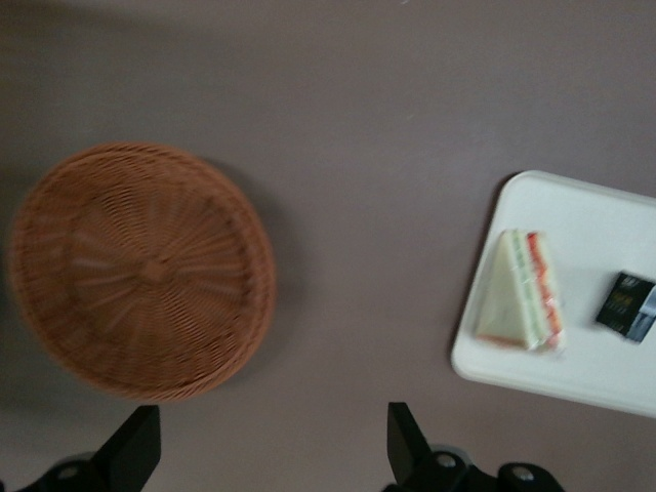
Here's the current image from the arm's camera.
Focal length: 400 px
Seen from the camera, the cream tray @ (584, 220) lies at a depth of 0.474 metres.
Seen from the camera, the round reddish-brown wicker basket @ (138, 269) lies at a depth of 0.475 metres.
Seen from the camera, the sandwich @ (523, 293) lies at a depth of 0.430 metres.
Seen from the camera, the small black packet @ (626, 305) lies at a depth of 0.461 metres.
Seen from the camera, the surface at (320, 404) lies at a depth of 0.519 metres.
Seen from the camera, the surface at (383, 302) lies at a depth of 0.494 metres.
